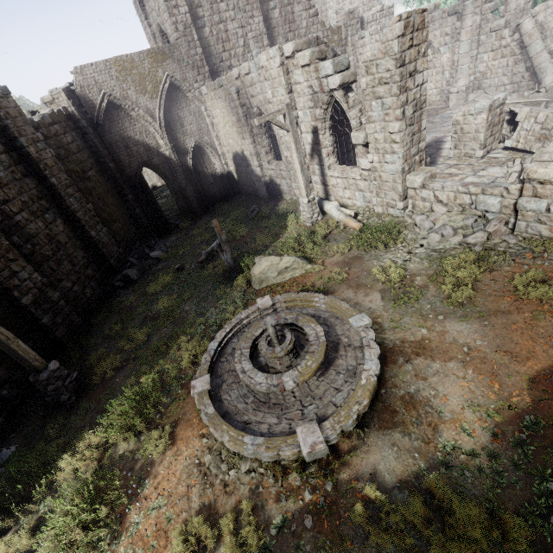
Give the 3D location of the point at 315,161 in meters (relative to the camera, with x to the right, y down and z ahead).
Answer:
(1.85, -5.43, 13.02)

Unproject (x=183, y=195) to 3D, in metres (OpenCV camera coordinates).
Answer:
(-6.81, -5.93, 20.28)

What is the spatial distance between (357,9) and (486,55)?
11570mm

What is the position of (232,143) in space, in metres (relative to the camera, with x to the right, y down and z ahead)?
(-3.00, -9.17, 19.00)

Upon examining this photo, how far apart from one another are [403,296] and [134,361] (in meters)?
8.09

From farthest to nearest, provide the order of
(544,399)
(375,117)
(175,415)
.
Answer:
(375,117) > (175,415) > (544,399)

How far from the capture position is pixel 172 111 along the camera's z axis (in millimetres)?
18203

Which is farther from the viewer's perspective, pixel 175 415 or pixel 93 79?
pixel 93 79

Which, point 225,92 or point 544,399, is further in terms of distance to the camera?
point 225,92

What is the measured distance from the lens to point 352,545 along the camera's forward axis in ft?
12.4

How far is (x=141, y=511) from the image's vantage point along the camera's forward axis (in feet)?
16.4

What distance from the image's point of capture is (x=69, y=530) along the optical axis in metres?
4.74

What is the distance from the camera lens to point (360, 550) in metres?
3.74

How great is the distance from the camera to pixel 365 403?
15.9ft

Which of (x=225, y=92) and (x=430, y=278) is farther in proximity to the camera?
(x=225, y=92)

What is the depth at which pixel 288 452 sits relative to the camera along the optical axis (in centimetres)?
455

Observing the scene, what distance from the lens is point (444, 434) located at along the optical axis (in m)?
4.48

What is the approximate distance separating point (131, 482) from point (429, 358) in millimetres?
6245

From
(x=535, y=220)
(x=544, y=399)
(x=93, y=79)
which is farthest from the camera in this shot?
(x=93, y=79)

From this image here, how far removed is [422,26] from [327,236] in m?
6.61

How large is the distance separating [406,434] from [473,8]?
77.4ft

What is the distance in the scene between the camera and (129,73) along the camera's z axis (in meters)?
16.0

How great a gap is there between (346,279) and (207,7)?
20337 mm
